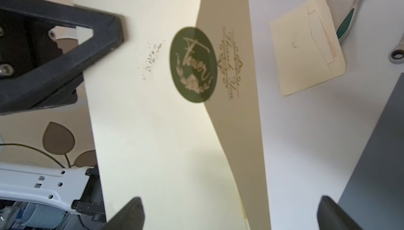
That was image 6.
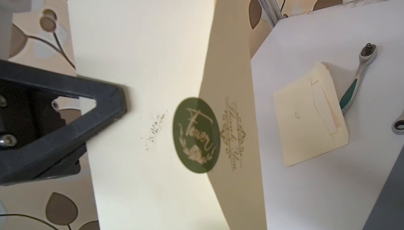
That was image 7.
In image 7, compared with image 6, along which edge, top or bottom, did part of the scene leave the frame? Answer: bottom
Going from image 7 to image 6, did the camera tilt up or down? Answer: down
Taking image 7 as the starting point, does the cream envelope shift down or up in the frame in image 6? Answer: up
